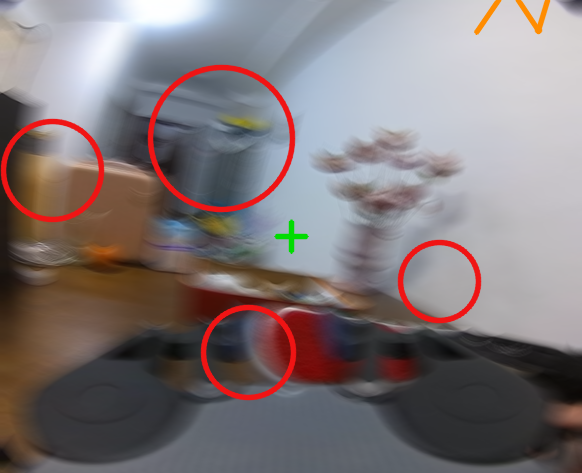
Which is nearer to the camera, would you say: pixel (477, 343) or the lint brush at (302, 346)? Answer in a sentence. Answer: Between the lint brush at (302, 346) and pixel (477, 343), the nearer to the camera turns out to be the lint brush at (302, 346).
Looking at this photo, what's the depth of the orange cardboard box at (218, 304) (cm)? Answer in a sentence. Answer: The orange cardboard box at (218, 304) lies at roughly 41.9 cm from the camera.
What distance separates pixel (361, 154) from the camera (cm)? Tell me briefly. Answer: The distance from the camera to pixel (361, 154) is 74.7 cm.
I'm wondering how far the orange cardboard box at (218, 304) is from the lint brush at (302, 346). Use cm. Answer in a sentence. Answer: The 3D distance between the lint brush at (302, 346) and the orange cardboard box at (218, 304) comes to 32.1 cm.
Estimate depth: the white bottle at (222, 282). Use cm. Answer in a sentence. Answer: Measured from the camera, the white bottle at (222, 282) is 55.8 cm away.
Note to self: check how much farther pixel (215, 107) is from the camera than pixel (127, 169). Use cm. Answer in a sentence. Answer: The depth gap between pixel (127, 169) and the farther pixel (215, 107) is 370.8 cm.
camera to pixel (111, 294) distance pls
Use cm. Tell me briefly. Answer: The distance between the lens and pixel (111, 294) is 42.0 cm.
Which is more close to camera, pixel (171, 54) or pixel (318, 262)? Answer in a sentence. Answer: Of pixel (171, 54) and pixel (318, 262), the lower depth value goes to pixel (318, 262).
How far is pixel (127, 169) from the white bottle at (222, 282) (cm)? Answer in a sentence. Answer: The distance of pixel (127, 169) from the white bottle at (222, 282) is about 39.4 cm.
